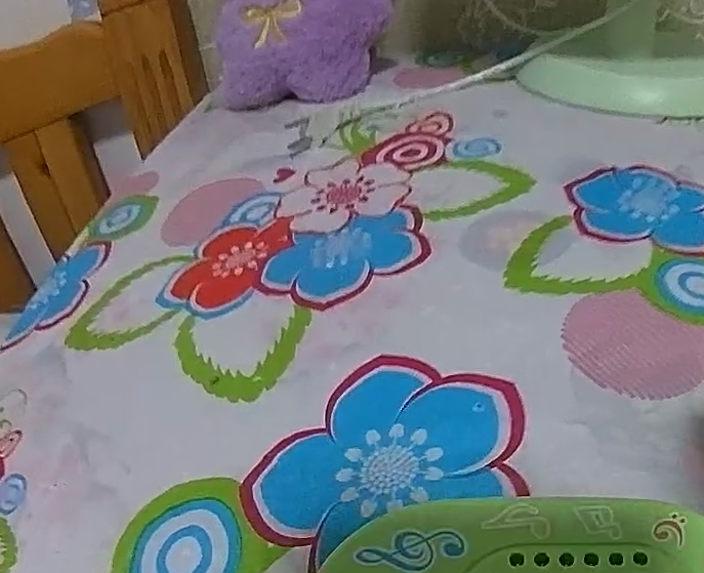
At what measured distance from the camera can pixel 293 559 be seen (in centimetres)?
15.9

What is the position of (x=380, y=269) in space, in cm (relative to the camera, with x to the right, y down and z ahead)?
(1.2, -0.7, 26.0)

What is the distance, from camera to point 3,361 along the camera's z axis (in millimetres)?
281

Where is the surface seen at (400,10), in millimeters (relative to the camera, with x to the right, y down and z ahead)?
(26, -243, 518)

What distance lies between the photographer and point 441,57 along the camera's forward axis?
0.50 metres

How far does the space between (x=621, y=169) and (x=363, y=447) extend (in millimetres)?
204

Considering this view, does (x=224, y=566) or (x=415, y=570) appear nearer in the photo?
(x=415, y=570)

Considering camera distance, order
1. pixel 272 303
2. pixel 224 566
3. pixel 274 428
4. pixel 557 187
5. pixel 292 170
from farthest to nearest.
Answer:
pixel 292 170 → pixel 557 187 → pixel 272 303 → pixel 274 428 → pixel 224 566

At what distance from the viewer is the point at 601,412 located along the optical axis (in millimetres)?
176

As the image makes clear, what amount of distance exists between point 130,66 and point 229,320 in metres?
0.38

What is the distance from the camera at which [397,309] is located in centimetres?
23.7

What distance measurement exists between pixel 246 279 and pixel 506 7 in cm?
36.8

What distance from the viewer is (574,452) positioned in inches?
6.56

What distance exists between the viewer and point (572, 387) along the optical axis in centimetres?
18.7

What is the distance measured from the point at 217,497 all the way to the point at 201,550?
0.060 feet

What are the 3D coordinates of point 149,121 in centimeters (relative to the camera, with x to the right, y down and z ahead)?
(-19.4, -15.9, 55.7)

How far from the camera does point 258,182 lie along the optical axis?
14.11 inches

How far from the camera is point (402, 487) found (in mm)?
170

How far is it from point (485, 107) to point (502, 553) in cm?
33.5

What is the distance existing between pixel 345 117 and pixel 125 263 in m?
0.18

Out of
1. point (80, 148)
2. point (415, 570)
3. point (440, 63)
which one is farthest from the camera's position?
point (80, 148)

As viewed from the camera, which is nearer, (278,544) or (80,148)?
(278,544)

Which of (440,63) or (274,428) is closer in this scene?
(274,428)
